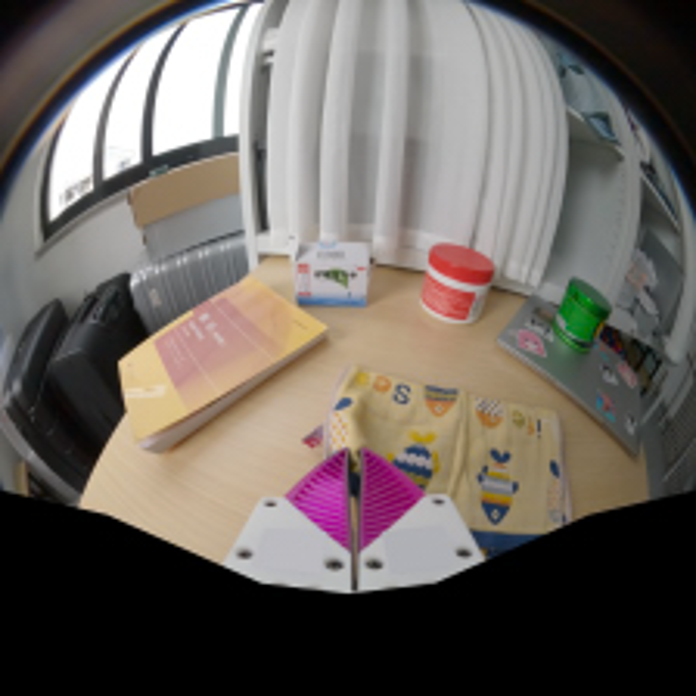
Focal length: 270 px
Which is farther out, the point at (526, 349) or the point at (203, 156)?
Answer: That would be the point at (203, 156).
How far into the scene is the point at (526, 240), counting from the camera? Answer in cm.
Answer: Depth: 33.3cm.
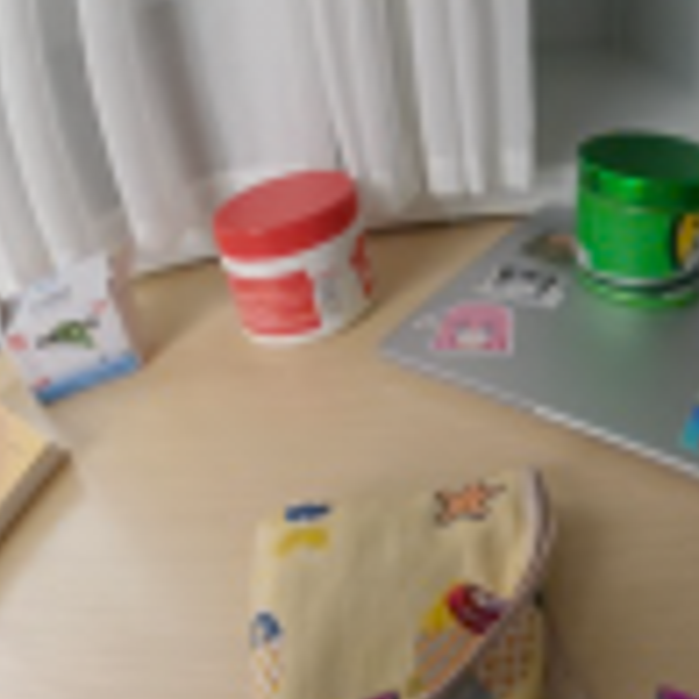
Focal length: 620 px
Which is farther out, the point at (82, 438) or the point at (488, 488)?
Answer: That would be the point at (82, 438).
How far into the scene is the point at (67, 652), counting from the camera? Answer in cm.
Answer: Depth: 26.8cm.
